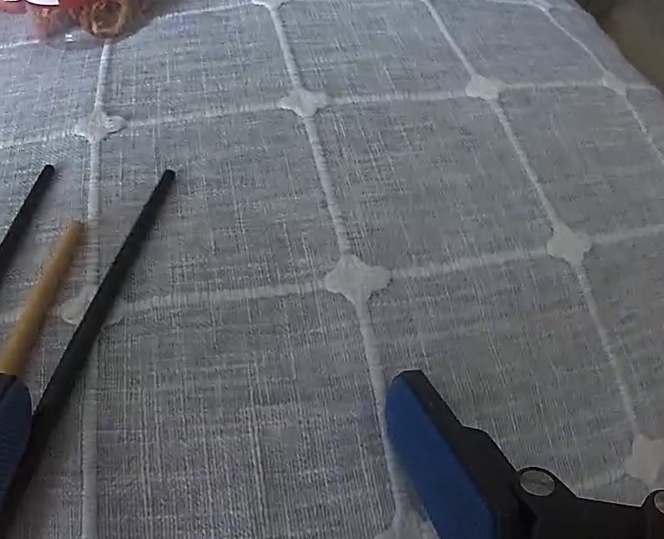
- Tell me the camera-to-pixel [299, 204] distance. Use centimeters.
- The camera is 15.0 centimetres from pixel [299, 204].
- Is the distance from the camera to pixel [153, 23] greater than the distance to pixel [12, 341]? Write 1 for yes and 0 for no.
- 1
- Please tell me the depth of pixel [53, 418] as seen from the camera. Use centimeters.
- 10.8 centimetres or so.
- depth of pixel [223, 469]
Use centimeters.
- Its depth is about 11.0 centimetres.
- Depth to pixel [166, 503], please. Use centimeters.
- Roughly 10.4 centimetres from the viewpoint.
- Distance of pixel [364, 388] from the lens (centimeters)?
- 12.4 centimetres.
